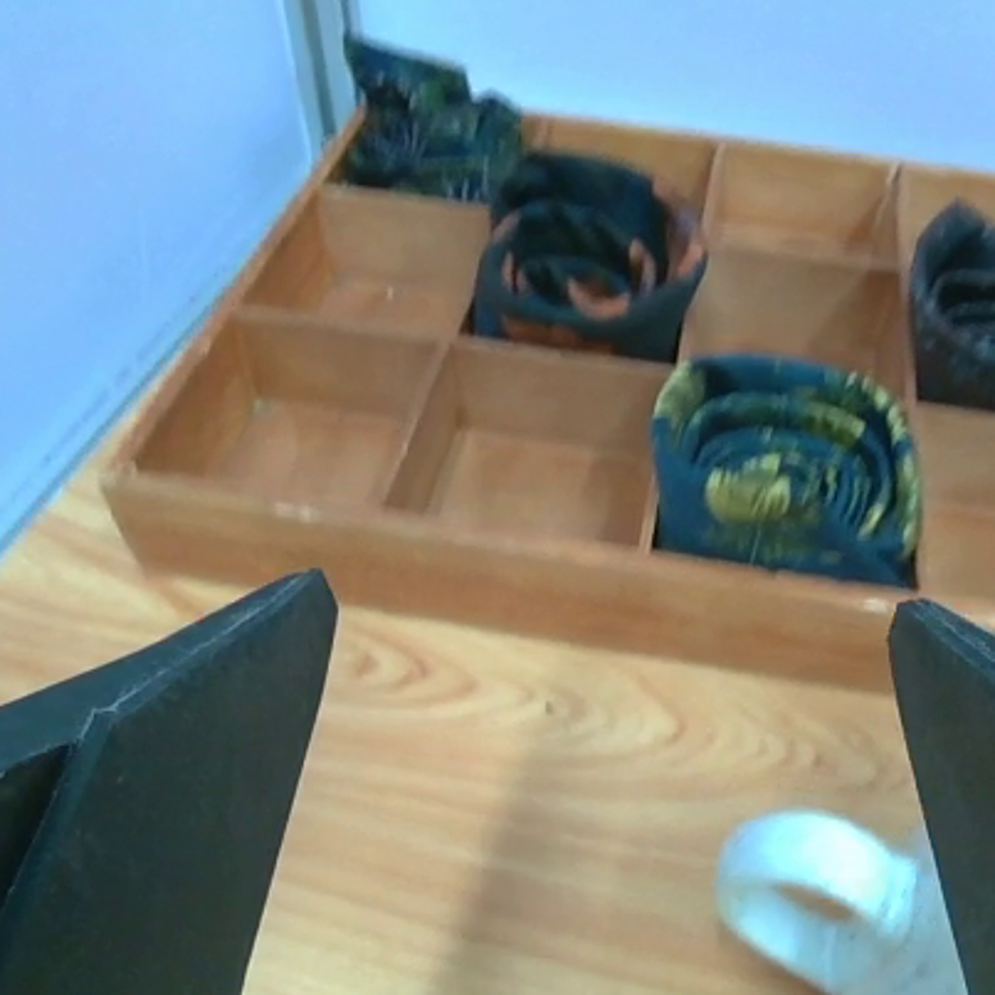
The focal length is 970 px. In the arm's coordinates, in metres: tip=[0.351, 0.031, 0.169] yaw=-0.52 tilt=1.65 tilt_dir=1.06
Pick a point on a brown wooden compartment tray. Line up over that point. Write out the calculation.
Brown wooden compartment tray: at (334, 428)
Going straight down, the gripper lands at: (584, 957)
Offset right in the picture ≈ -0.107 m
Offset up in the picture ≈ 0.191 m
Picture right, in the arm's axes = (cos(yaw), sin(yaw)) = (cos(-0.52), sin(-0.52)) = (0.868, -0.497)
Picture up, in the arm's axes = (-sin(yaw), cos(yaw)) = (0.497, 0.868)
Move = offset right × picture right + offset up × picture up = -0.107 × (0.868, -0.497) + 0.191 × (0.497, 0.868) = (0.002, 0.219) m
Target = tip + move = (0.351, 0.031) + (0.002, 0.219) = (0.353, 0.250) m
Length of the move = √(0.002² + 0.219²) = 0.219 m
Already lined up (within 0.02 m)? 0.219 ≥ 0.02, so no
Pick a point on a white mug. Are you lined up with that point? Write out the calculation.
White mug: at (882, 959)
Going straight down, the gripper lands at: (584, 957)
Offset right in the picture ≈ 0.064 m
Offset up in the picture ≈ -0.017 m
Picture right, in the arm's axes = (cos(yaw), sin(yaw)) = (cos(-0.52), sin(-0.52)) = (0.868, -0.497)
Picture up, in the arm's axes = (-sin(yaw), cos(yaw)) = (0.497, 0.868)
Move = offset right × picture right + offset up × picture up = 0.064 × (0.868, -0.497) + (-0.017) × (0.497, 0.868) = (0.047, -0.047) m
Target = tip + move = (0.351, 0.031) + (0.047, -0.047) = (0.398, -0.016) m
Length of the move = √(0.047² + (-0.047)²) = 0.066 m
Lined up (within 0.02 m)? 0.066 ≥ 0.02, so no
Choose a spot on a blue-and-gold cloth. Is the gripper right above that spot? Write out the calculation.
Blue-and-gold cloth: at (744, 420)
Going straight down, the gripper lands at: (584, 957)
Offset right in the picture ≈ 0.047 m
Offset up in the picture ≈ 0.162 m
Picture right, in the arm's axes = (cos(yaw), sin(yaw)) = (cos(-0.52), sin(-0.52)) = (0.868, -0.497)
Picture up, in the arm's axes = (-sin(yaw), cos(yaw)) = (0.497, 0.868)
Move = offset right × picture right + offset up × picture up = 0.047 × (0.868, -0.497) + 0.162 × (0.497, 0.868) = (0.121, 0.117) m
Target = tip + move = (0.351, 0.031) + (0.121, 0.117) = (0.472, 0.148) m
Length of the move = √(0.121² + 0.117²) = 0.168 m
Lined up (within 0.02 m)? 0.168 ≥ 0.02, so no
